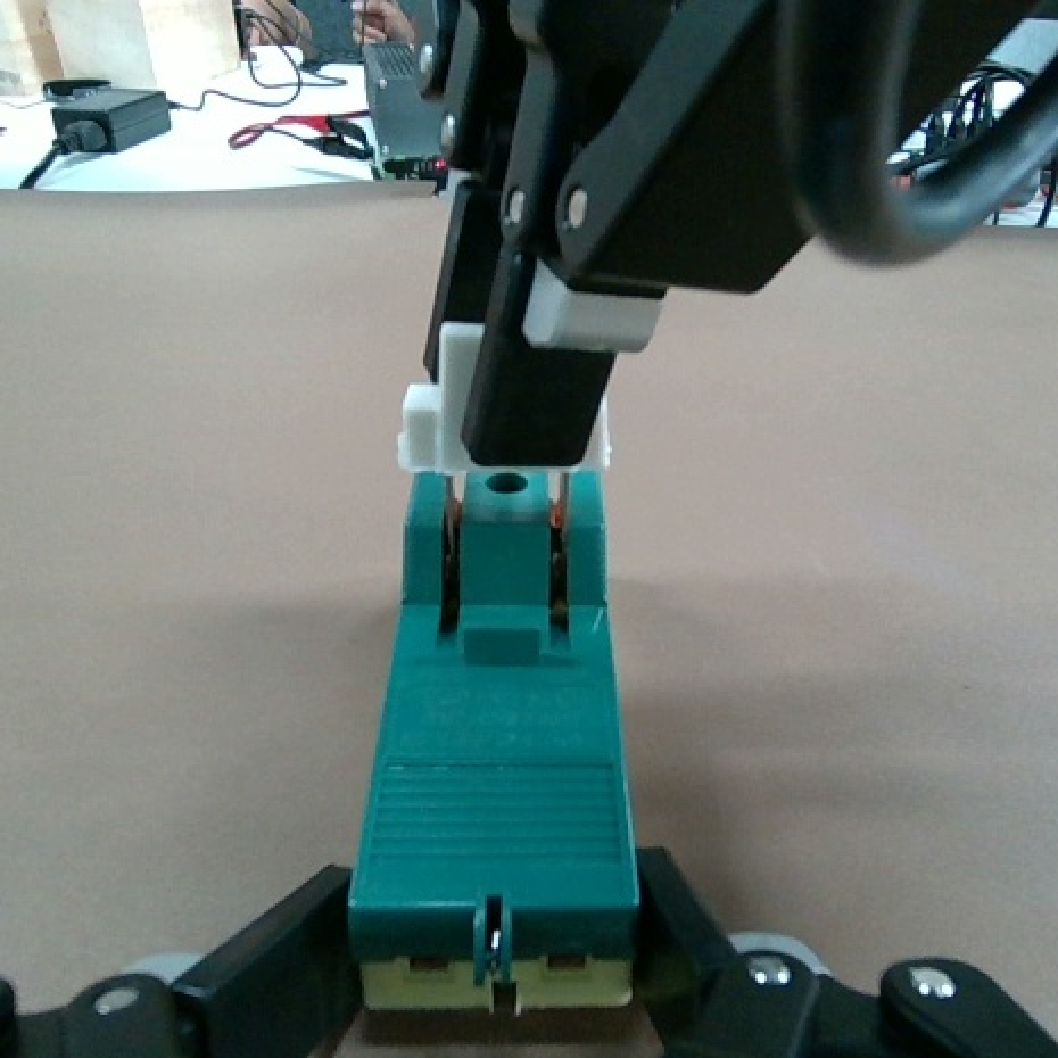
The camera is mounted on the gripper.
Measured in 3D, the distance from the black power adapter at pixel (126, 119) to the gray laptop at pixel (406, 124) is 24.2 cm.
